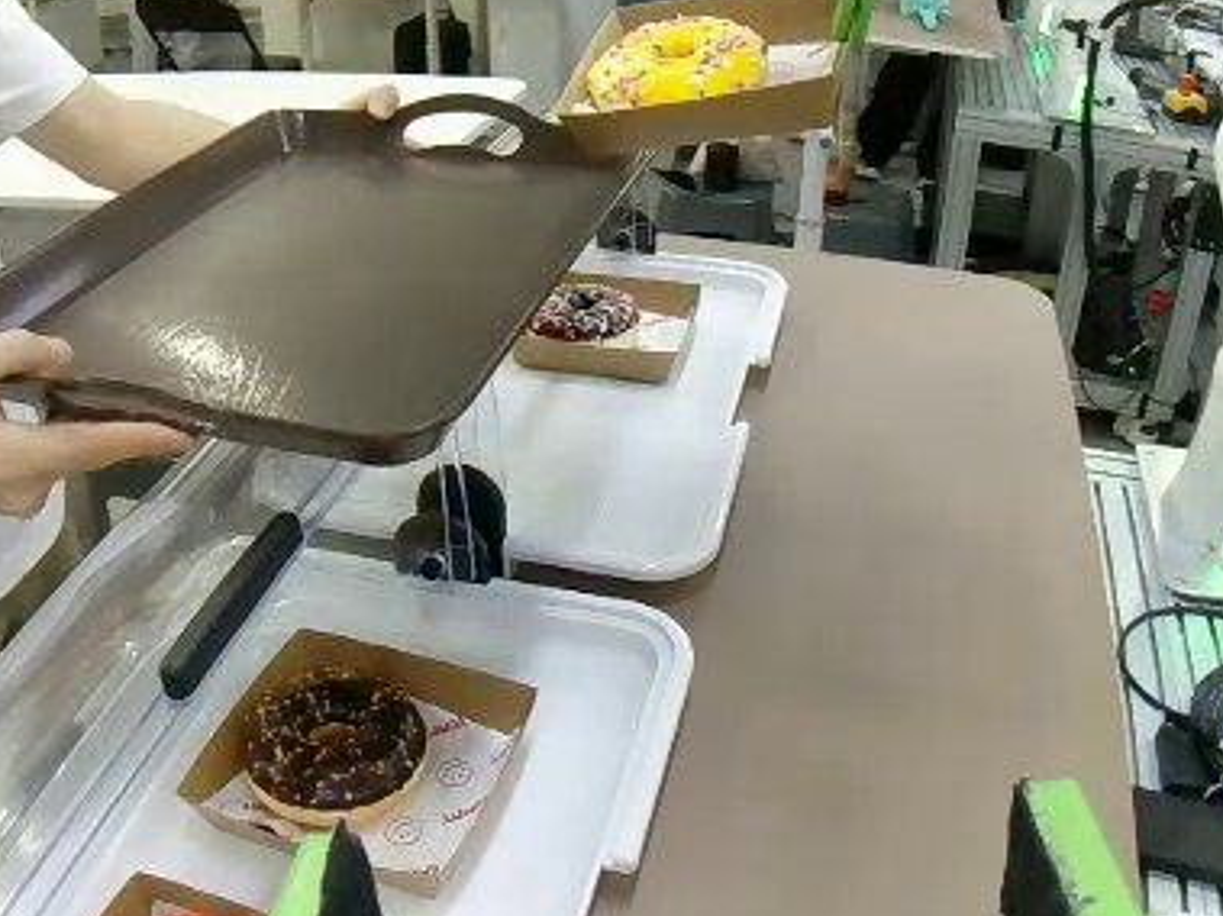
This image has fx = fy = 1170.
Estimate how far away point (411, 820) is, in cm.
54.3
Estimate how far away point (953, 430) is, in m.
0.87
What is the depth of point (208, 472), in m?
0.76
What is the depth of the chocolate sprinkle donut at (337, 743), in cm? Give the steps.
Real span ~ 8.8 cm
Edge pixels: (246, 741), (424, 741)
Apparent span = 424 - 246 = 178 px
Depth = focal length * real span / apparent span = 1170 * 8.8 / 178 = 57.8 cm
